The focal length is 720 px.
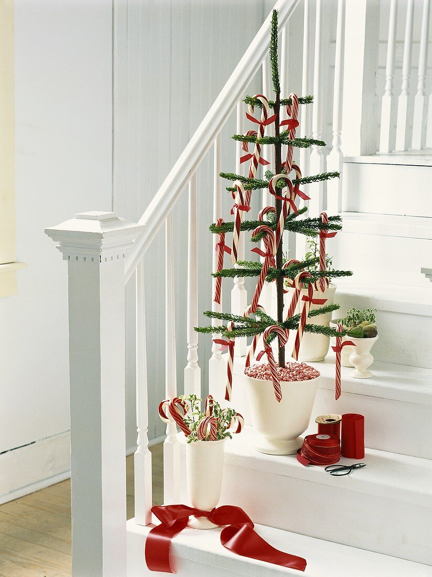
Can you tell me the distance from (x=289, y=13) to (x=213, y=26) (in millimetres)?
1858

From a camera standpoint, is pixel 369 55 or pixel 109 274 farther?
pixel 369 55

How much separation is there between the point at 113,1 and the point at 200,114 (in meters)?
0.86

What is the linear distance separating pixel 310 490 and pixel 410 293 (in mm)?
745

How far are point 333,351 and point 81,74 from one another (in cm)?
182

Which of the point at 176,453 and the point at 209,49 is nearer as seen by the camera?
the point at 176,453

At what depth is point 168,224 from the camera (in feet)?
7.30

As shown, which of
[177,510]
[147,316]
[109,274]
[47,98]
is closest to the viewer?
[109,274]

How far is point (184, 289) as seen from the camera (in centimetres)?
413

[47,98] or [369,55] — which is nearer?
[369,55]

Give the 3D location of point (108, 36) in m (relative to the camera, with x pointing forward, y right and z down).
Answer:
(3.48, -0.52, -1.21)

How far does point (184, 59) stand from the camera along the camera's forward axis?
13.0 feet

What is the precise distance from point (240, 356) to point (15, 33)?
171cm

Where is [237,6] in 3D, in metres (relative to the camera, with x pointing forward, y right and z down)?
(4.32, 0.13, -1.69)

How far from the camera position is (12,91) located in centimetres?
303

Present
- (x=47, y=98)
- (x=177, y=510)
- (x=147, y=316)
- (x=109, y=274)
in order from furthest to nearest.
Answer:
(x=147, y=316) > (x=47, y=98) > (x=177, y=510) > (x=109, y=274)

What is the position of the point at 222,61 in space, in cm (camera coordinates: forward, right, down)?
(425, 4, -134)

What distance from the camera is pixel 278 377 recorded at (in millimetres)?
2035

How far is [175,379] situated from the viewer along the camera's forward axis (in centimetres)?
224

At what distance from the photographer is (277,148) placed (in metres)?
2.11

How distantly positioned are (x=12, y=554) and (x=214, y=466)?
3.56 feet

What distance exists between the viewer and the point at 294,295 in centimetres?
215

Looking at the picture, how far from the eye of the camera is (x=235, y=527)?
205cm
